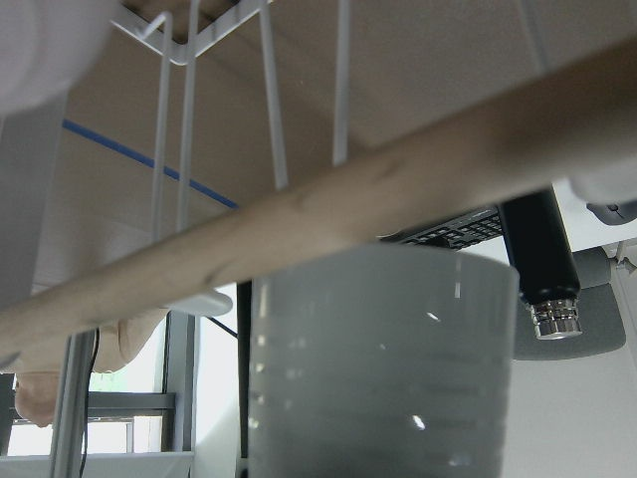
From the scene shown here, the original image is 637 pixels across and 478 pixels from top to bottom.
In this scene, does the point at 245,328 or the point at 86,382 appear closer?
the point at 245,328

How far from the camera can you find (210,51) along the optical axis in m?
0.263

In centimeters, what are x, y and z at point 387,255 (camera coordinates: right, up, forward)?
(1.6, -0.4, 10.8)

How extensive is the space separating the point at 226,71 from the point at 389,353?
227 mm

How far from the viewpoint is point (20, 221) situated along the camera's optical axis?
15.6 centimetres

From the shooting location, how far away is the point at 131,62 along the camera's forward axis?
10.47 inches

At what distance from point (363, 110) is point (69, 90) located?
18.8 centimetres

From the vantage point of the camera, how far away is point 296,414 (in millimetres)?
109

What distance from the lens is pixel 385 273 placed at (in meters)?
0.107

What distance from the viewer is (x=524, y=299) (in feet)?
1.799

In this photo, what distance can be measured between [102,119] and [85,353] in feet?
1.531

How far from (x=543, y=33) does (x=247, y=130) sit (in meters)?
0.199

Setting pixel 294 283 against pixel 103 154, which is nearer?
pixel 294 283

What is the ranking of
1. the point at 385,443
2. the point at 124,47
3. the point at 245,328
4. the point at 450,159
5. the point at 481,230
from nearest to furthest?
the point at 450,159 < the point at 385,443 < the point at 124,47 < the point at 245,328 < the point at 481,230

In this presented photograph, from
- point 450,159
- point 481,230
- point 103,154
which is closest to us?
point 450,159

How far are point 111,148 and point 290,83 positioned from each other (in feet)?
0.492

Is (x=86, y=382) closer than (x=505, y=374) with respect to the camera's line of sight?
No

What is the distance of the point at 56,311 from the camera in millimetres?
109

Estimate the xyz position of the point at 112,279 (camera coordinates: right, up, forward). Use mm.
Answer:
(-43, -9, 97)

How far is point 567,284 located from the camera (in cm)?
52.2

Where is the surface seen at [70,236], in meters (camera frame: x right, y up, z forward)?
(-0.264, 0.001, 0.487)

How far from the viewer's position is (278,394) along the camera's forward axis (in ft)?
0.372
